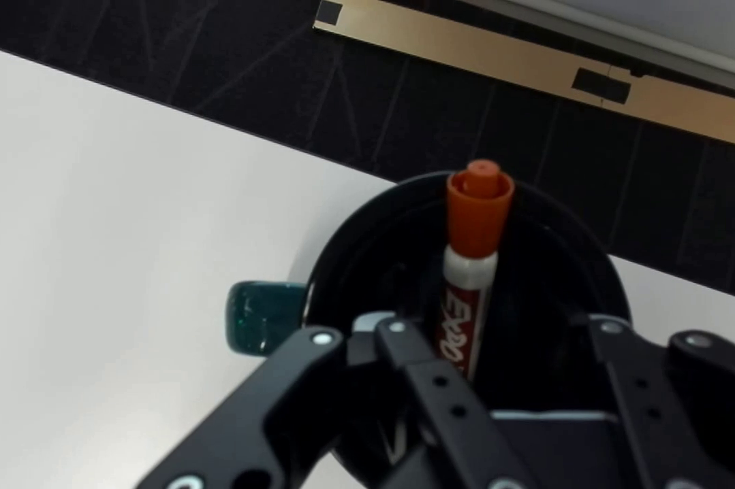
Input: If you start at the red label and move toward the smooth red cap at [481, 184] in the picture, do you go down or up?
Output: up
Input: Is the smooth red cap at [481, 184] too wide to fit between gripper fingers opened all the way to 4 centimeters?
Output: no
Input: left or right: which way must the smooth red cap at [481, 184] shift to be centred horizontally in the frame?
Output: left
